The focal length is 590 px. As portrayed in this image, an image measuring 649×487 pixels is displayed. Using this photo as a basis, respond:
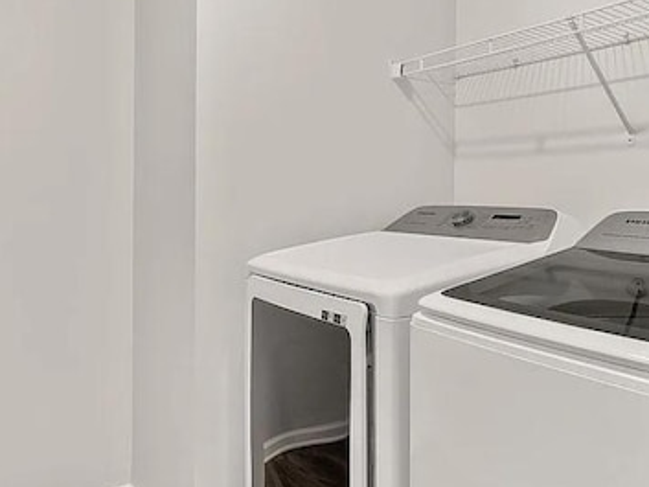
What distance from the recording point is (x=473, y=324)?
1023 mm

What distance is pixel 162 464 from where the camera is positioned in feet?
6.46

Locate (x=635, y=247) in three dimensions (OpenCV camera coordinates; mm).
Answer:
(750, 9, 1349)

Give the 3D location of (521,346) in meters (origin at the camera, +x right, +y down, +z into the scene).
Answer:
(0.32, 0.17, 0.92)

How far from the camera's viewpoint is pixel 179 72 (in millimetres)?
1774

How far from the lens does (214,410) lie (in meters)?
1.77

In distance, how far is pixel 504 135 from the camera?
6.49 ft

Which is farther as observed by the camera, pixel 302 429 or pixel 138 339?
pixel 138 339

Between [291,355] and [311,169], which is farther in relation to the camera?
[311,169]

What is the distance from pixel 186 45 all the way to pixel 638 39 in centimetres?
129

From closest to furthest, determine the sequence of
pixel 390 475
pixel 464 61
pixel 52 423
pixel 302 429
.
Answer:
pixel 390 475 < pixel 302 429 < pixel 464 61 < pixel 52 423

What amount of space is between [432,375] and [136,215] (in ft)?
4.71

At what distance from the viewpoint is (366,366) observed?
4.09 ft

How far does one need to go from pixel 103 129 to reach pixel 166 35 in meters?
0.47

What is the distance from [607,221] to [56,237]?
5.81 feet

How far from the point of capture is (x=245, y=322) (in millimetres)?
1728

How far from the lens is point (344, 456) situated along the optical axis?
134 cm

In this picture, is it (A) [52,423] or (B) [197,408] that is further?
(A) [52,423]

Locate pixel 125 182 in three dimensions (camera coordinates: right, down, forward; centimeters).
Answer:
(-71, -22, 220)

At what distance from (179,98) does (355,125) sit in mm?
566

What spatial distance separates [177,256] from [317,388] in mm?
642

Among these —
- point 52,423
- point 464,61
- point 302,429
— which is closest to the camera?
point 302,429

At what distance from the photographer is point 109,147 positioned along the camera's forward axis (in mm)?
2171
